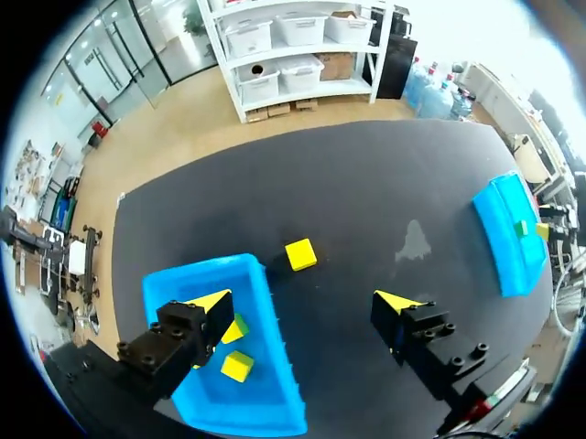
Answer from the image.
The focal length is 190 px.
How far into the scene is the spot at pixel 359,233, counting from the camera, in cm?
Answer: About 26.1 cm
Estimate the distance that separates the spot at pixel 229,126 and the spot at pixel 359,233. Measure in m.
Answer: About 1.518 m
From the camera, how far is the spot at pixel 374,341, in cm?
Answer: About 21.0 cm
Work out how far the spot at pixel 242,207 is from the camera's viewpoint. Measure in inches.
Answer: About 11.2 in
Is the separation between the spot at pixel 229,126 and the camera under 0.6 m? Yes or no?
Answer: No
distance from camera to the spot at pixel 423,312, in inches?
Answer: About 2.6 in
